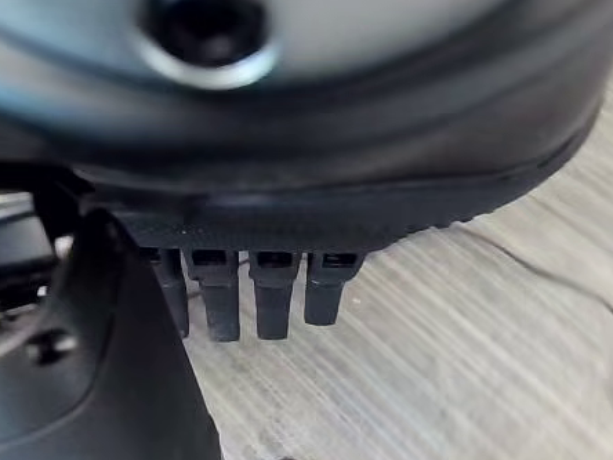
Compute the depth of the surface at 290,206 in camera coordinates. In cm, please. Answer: 6.1 cm.
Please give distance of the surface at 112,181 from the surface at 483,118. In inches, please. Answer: Just about 1.8 in.
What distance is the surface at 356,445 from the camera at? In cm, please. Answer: I'd say 52.6 cm.
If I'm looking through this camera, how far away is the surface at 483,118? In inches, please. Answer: The camera is 2.2 in from the surface at 483,118.
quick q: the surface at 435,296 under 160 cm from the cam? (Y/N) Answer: Y
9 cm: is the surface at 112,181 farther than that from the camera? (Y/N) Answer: N
